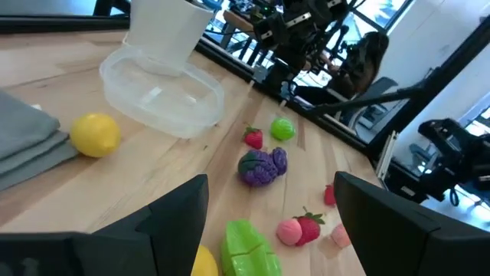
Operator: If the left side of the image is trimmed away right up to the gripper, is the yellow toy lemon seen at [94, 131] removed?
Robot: yes
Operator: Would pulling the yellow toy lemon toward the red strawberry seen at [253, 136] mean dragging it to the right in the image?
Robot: yes
